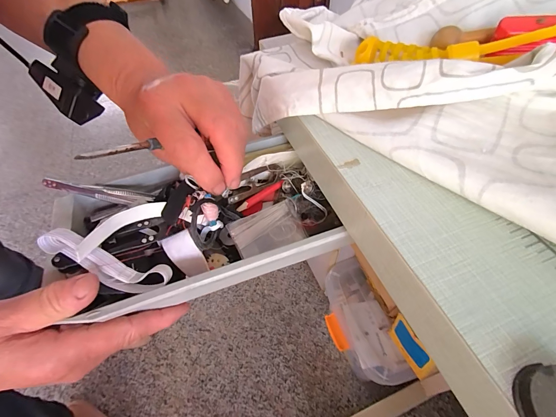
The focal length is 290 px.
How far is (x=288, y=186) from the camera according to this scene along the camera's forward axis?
0.28 meters

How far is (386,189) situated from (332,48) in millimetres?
159

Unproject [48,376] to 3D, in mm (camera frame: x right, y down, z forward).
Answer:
(-140, 102, 180)

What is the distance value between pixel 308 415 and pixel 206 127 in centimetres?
77.0

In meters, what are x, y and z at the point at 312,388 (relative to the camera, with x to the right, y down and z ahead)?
(0.088, 0.459, 0.751)

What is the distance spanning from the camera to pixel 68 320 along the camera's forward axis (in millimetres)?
193

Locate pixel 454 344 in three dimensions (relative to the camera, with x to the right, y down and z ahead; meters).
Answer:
(0.083, 0.063, 0.138)

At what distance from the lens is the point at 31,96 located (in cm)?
148.1

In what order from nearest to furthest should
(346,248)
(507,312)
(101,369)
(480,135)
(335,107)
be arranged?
(507,312) → (480,135) → (335,107) → (346,248) → (101,369)

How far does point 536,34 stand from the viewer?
18.6cm

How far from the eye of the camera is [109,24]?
0.26 m

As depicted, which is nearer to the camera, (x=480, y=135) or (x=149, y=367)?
(x=480, y=135)

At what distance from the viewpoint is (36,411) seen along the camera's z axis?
57.5 cm

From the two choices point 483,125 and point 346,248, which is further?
point 346,248

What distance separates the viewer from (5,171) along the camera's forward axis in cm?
121.9

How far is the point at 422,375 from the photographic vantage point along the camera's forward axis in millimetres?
555

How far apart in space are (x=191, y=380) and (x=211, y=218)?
2.353 ft

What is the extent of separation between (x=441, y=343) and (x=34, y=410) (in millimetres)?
772

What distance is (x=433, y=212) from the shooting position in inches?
6.93

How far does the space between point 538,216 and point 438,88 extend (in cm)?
8.9

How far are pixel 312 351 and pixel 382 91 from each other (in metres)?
0.77

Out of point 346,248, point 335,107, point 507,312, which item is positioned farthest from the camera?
point 346,248

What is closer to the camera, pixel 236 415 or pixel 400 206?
pixel 400 206
